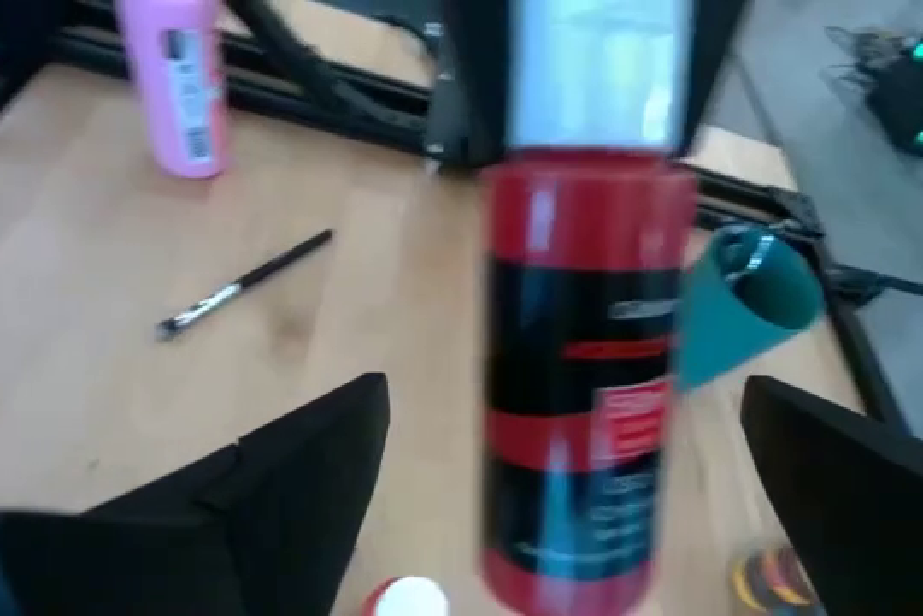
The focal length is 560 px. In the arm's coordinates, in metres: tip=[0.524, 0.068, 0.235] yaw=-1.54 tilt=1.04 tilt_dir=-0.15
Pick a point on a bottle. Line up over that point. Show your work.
Bottle: at (585, 394)
Where the gripper would land: (574, 397)
Error right in the image ≈ -0.008 m
Error up in the image ≈ -0.013 m
Image right, in the arm's axes = (cos(yaw), sin(yaw)) = (cos(-1.54), sin(-1.54)) = (0.031, -1.000)
Image up, in the arm's axes = (-sin(yaw), cos(yaw)) = (1.000, 0.031)
Move = error right × image right + error up × image up = -0.008 × (0.031, -1.000) + (-0.013) × (1.000, 0.031) = (-0.013, 0.008) m
Target = tip + move = (0.524, 0.068) + (-0.013, 0.008) = (0.511, 0.076) m
Distance to move = √((-0.013)² + 0.008²) = 0.015 m
Already lined up (within 0.02 m)? 0.015 < 0.02, so yes
